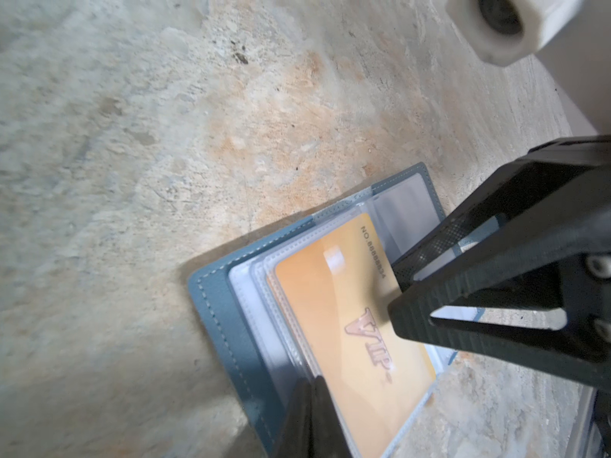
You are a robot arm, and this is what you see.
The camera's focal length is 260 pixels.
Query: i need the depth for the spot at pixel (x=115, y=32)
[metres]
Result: It's roughly 0.098 m from the lens.
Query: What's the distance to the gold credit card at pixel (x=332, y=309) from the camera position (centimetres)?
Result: Maybe 10.1 cm.
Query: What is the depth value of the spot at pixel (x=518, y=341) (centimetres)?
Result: Roughly 8.9 cm.
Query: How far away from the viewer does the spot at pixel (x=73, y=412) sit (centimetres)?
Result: I'd say 6.8 cm.
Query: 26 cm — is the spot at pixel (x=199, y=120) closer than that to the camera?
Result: yes
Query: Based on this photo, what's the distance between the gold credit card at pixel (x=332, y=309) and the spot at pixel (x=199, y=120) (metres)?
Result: Somewhere around 0.090 m.
